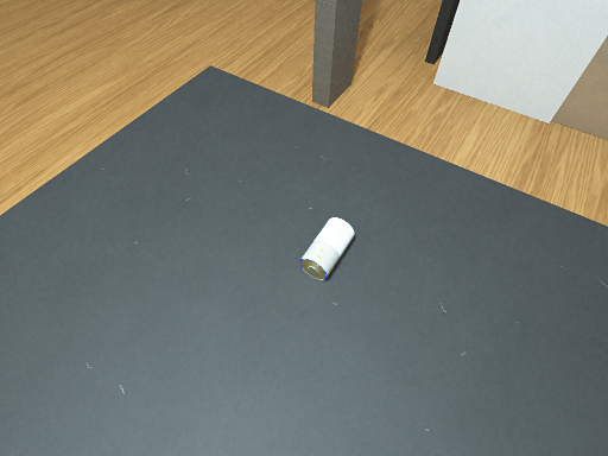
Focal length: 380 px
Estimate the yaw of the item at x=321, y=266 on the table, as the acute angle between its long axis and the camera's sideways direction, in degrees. 59 degrees.
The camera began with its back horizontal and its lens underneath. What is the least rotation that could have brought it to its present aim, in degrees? 36 degrees.
